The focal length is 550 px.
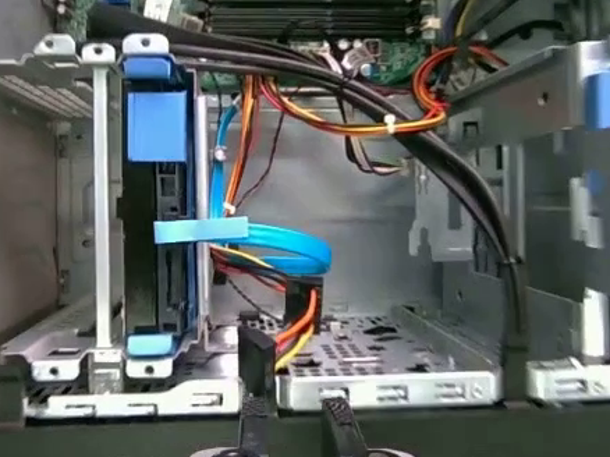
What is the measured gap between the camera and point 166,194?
0.213 metres

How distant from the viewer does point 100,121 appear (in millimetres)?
206

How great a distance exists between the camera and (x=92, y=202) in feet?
1.158

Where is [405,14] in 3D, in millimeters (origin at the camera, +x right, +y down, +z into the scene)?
(65, -138, 354)

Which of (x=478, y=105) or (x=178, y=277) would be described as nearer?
(x=178, y=277)

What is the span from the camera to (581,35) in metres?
0.381

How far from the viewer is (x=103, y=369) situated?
207 mm

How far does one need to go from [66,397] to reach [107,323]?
30 millimetres

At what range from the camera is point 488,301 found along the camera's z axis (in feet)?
1.014

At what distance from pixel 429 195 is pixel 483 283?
57 millimetres

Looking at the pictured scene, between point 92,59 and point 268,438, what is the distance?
15.0cm

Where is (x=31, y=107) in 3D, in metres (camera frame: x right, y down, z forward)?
(-0.152, -0.067, 0.292)

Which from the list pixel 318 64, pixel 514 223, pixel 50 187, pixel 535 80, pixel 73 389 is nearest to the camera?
pixel 73 389

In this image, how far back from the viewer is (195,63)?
27.3cm

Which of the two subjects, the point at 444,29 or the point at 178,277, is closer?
the point at 178,277

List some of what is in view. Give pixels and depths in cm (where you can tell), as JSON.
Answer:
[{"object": "disk", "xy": [160, 130], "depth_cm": 20.6}, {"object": "blue ribbon cable", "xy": [279, 244]}]

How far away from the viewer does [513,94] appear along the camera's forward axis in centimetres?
27.4

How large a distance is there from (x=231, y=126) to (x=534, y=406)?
22.9 centimetres
